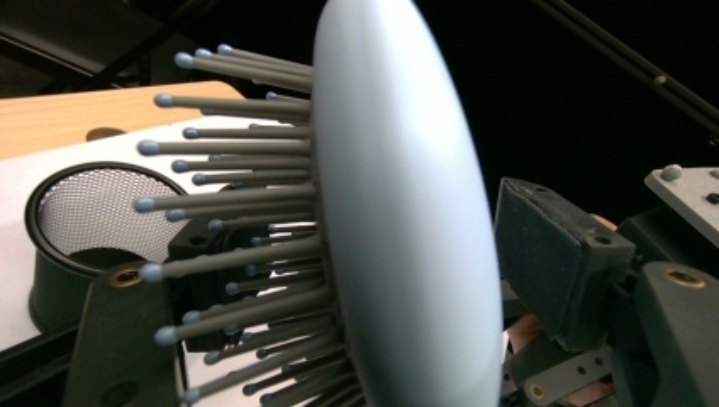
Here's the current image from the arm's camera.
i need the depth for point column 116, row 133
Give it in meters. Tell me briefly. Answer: Measured from the camera, point column 116, row 133 is 0.421 meters away.
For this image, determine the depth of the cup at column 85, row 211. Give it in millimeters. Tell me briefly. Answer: The cup at column 85, row 211 sits 245 millimeters from the camera.
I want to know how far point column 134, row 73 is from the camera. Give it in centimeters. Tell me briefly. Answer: The estimated depth of point column 134, row 73 from the camera is 79.3 centimeters.
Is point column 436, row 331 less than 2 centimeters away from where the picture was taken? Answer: No.
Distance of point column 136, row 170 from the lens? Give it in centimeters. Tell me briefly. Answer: Measured from the camera, point column 136, row 170 is 24.9 centimeters away.
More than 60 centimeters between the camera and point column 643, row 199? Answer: Yes.
